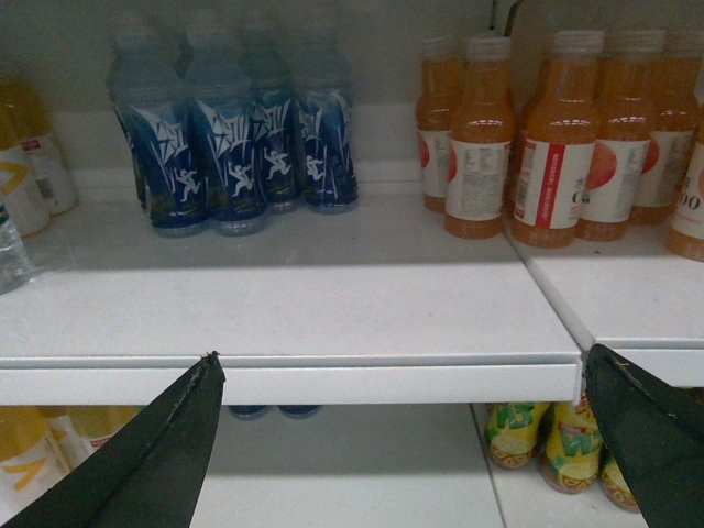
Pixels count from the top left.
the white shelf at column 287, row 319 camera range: 14.1 inches.
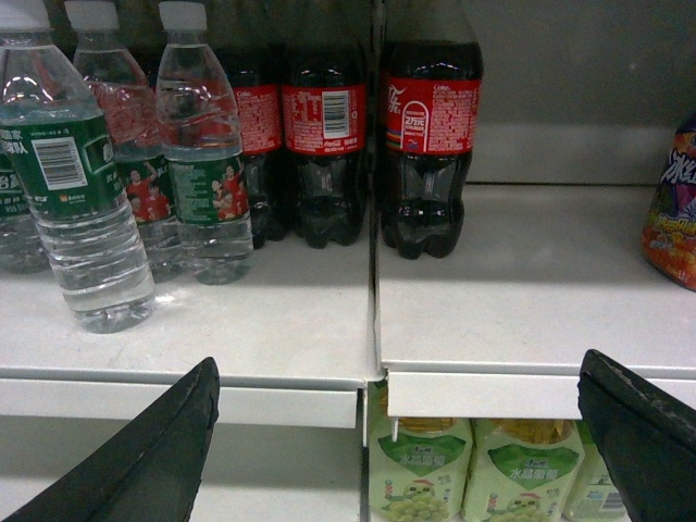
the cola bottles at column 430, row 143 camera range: 14.2 inches.
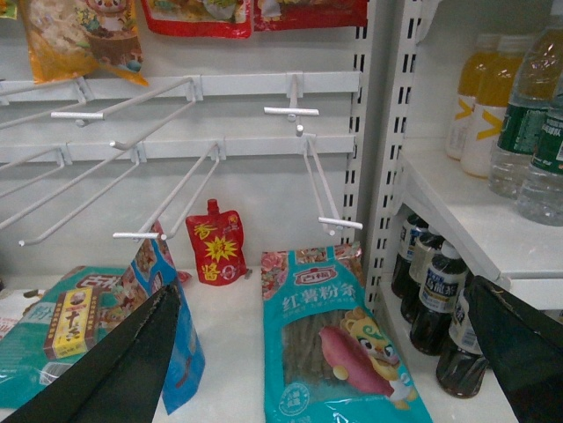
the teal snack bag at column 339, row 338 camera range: 19.6 inches.
